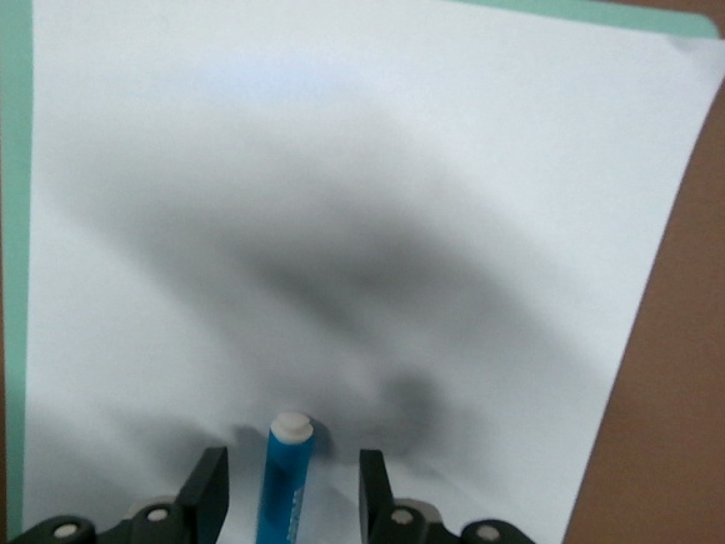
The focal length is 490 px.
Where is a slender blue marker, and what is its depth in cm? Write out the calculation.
Pixel: (284, 500)
Edges: (258, 504), (301, 509)
Apparent span = sqrt((301 - 258)^2 + (509 - 504)^2) = 43 px
True span ≈ 1.6 cm
Distance = focal length * true span / apparent span = 490 * 1.6 / 43 = 18.2 cm
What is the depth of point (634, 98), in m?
0.147
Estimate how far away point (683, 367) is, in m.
0.166
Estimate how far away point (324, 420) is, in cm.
17.9
